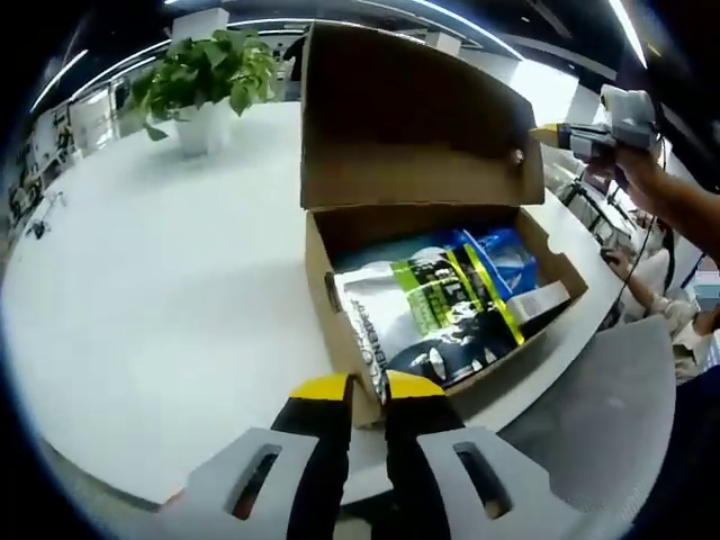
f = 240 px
The z-distance from the camera to the spot at pixel (533,226) is 10.6 in.
The distance between the lens and the spot at pixel (285,108) is 28.3 in.
The range from the camera to the spot at pixel (212,168) is 14.4 in.
From the viewpoint of this photo, the spot at pixel (225,218) is 11.1 in away.
Going straight from the spot at pixel (225,218) to the spot at pixel (212,168) covers 7.6 in.
As far as I can tell, the spot at pixel (315,250) is 6.8 in from the camera.
The actual distance between the spot at pixel (285,108) and the spot at pixel (533,226) is close to 35.5 in.
